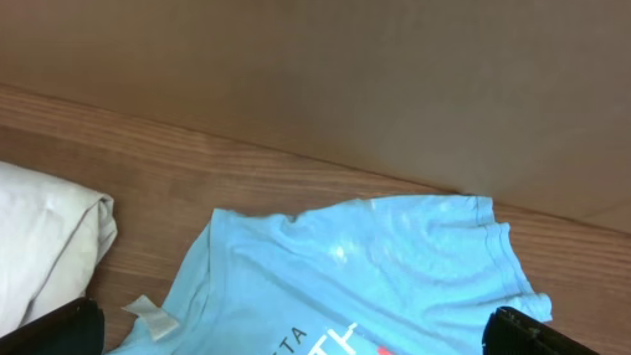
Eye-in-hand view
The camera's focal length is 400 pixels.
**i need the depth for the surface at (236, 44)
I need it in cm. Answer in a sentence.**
I'd estimate 28.8 cm.

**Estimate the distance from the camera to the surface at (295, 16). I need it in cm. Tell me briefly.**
Roughly 25.1 cm from the viewpoint.

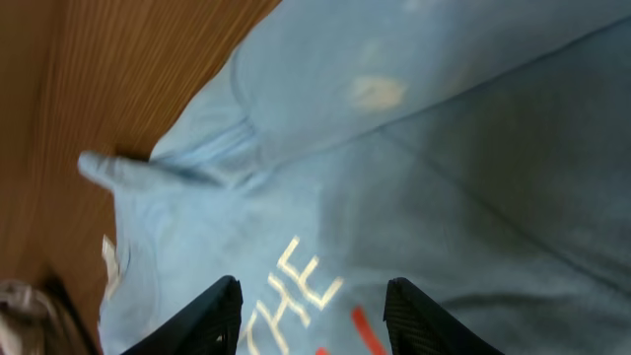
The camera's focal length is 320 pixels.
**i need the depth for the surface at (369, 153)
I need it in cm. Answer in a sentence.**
I'd estimate 12.2 cm.

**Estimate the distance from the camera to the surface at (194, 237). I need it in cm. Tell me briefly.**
Roughly 19.3 cm from the viewpoint.

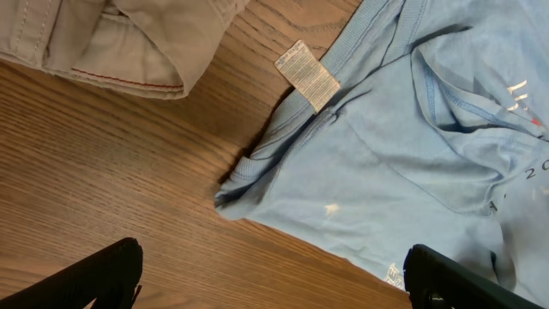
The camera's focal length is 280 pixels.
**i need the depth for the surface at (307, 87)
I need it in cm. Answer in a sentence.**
I'd estimate 20.2 cm.

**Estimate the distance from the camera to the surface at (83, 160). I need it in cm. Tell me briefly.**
Roughly 19.9 cm from the viewpoint.

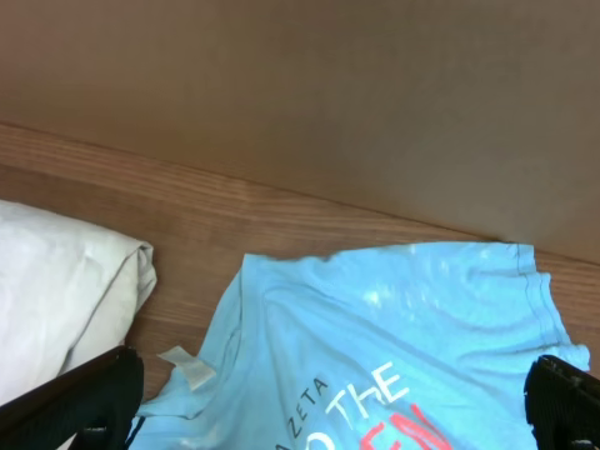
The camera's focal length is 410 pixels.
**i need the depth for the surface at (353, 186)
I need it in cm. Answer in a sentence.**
I'd estimate 41.0 cm.

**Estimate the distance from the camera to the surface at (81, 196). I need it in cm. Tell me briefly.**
Roughly 45.1 cm from the viewpoint.

